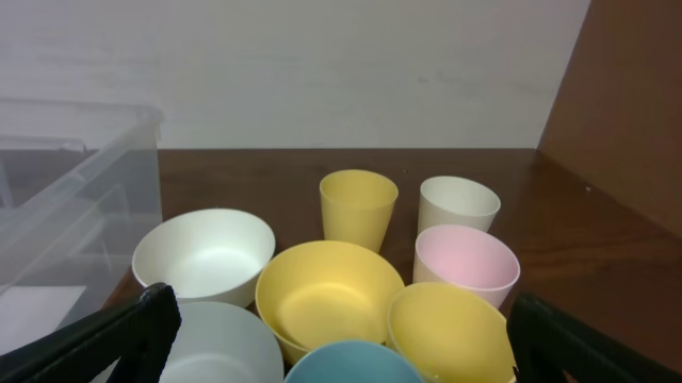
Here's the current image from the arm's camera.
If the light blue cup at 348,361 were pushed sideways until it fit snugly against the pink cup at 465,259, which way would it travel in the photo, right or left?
Right.
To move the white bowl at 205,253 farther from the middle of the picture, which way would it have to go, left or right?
Left.
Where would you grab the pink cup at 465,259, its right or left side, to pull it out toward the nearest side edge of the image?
Right.
